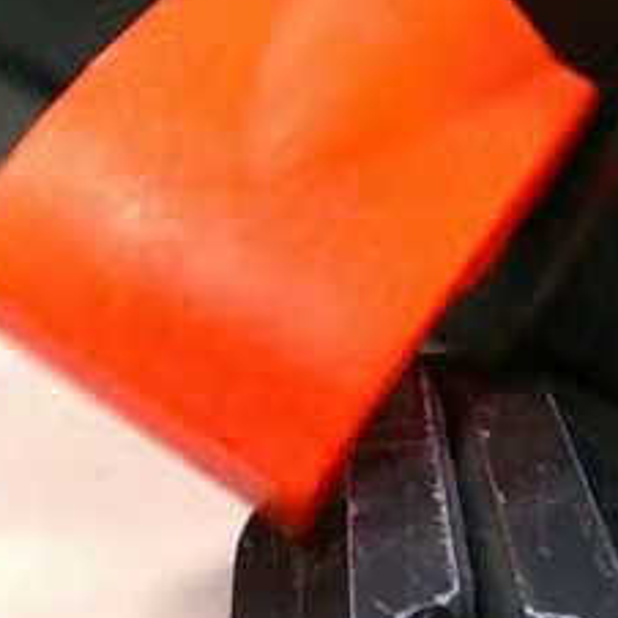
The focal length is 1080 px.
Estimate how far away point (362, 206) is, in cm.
7.0
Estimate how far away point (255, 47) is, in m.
0.073
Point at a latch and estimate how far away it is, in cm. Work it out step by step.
Position in the image: (277, 242)
Opposite edges: (102, 50), (448, 305)
Span in the image = √((448 − 102)² + (305 − 50)²) = 430 px
True span ≈ 2.9 cm
Distance from the camera = focal length × true span ÷ span in the image = 1080 × 2.9 ÷ 430 = 7.3 cm
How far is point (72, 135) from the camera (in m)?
0.070
